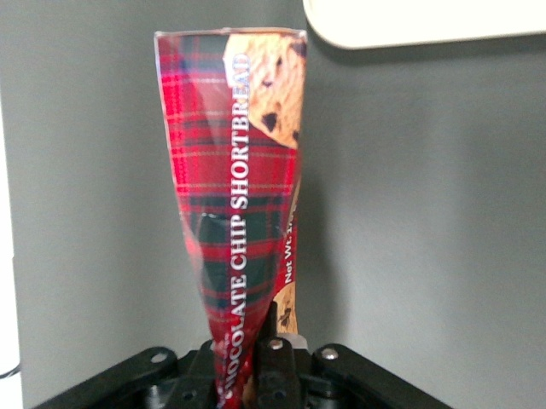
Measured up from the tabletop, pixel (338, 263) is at 0.0 centimetres.
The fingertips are 9.1 centimetres off the tabletop.
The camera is 24.4 centimetres above the tabletop.
